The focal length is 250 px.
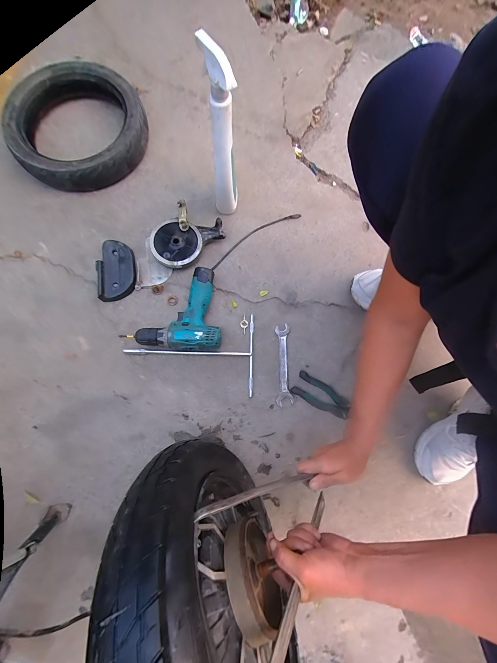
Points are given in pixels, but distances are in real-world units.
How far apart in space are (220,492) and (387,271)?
0.429m

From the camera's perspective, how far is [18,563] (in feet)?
1.176

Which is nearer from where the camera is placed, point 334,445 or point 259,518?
point 334,445

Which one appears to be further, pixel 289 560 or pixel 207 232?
pixel 207 232

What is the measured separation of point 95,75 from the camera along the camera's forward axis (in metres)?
0.638

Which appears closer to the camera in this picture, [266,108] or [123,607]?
[123,607]

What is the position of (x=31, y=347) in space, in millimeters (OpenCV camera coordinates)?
(-483, 37, 558)

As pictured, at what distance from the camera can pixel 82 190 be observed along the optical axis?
637mm

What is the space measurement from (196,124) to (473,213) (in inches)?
32.24

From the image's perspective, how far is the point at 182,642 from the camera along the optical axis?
18.5cm

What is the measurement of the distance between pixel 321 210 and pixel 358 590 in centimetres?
75.3

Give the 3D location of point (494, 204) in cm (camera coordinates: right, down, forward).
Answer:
(16.2, -8.3, 16.6)

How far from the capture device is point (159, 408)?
548mm

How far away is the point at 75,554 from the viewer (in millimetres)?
474

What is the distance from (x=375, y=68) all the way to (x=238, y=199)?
0.805 meters

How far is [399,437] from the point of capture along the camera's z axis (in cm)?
55.2

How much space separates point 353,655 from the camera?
0.452m

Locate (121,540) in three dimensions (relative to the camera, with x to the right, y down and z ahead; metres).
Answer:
(-0.119, 0.198, 0.227)

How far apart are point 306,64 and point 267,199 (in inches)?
22.87

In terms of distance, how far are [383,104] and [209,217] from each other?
0.442m

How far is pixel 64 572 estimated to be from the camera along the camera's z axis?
467 mm

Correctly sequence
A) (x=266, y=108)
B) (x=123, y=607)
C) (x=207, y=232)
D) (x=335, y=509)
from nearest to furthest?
(x=123, y=607) → (x=335, y=509) → (x=207, y=232) → (x=266, y=108)

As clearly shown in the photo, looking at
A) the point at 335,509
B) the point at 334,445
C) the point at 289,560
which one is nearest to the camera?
the point at 289,560
